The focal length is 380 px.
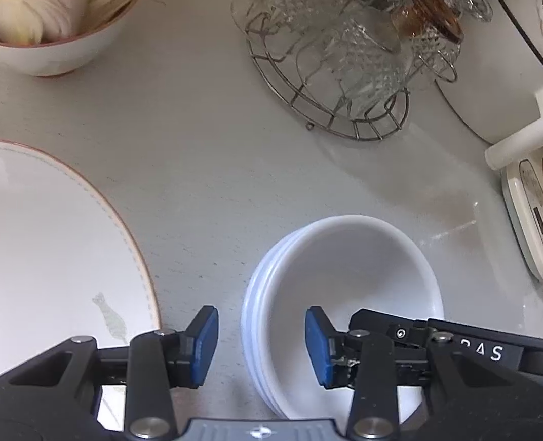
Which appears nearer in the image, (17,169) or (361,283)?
(17,169)

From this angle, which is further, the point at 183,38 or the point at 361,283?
the point at 183,38

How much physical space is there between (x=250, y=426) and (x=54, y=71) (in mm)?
226

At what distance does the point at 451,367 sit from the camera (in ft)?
0.27

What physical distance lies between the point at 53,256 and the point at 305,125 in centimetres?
20.7

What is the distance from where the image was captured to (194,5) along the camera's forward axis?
29.4 cm

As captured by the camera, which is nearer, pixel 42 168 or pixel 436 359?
pixel 436 359

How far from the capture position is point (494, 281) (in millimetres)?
335

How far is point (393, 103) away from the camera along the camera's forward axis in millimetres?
340

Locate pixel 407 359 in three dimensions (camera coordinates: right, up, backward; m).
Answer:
(0.038, -0.039, -0.097)

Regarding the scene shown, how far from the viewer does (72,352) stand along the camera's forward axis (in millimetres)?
85

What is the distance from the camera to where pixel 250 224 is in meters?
0.25

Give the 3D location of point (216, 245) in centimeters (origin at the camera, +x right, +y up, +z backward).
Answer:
(-3.4, -1.6, -23.6)

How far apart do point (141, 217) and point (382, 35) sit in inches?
7.56

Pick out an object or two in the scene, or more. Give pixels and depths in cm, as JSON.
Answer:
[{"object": "white pot", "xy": [531, 51], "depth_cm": 28.0}]

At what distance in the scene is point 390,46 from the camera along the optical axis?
22.5cm

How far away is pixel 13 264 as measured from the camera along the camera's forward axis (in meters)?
0.17

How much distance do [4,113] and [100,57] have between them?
0.270 feet
